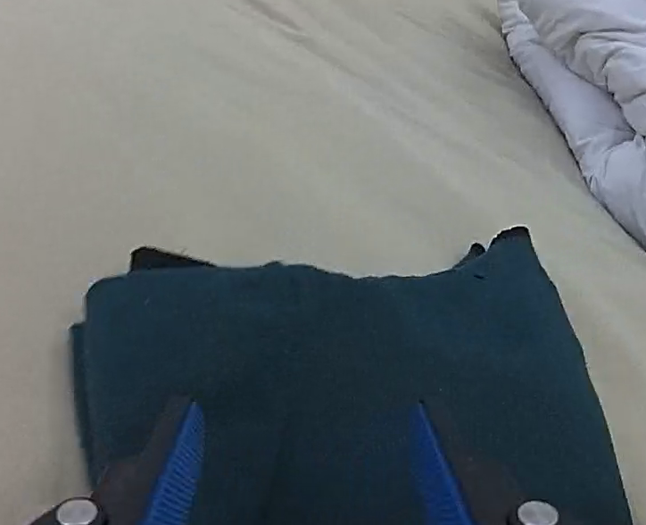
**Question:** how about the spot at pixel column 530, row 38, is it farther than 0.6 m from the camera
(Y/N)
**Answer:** Y

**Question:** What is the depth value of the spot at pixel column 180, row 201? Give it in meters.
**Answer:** Roughly 0.260 m from the viewpoint.

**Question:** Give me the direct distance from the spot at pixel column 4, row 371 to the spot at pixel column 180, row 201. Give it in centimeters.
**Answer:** ~12.4 cm

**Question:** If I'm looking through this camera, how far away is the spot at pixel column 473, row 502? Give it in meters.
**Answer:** 0.082 m or so.

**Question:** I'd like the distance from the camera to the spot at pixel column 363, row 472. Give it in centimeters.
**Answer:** The camera is 18.6 cm from the spot at pixel column 363, row 472.

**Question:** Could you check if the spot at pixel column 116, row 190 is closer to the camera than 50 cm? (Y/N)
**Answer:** Y

